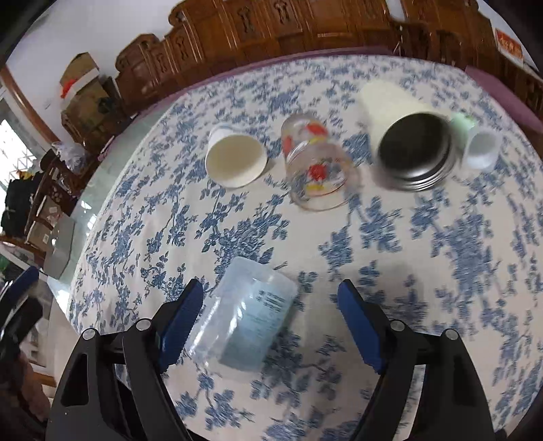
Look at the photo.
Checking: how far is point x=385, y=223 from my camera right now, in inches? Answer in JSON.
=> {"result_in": 6.9}
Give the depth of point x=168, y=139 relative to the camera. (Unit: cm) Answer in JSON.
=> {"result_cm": 41.9}
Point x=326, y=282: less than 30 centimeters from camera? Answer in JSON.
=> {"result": true}
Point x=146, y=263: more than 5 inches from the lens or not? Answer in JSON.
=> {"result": true}
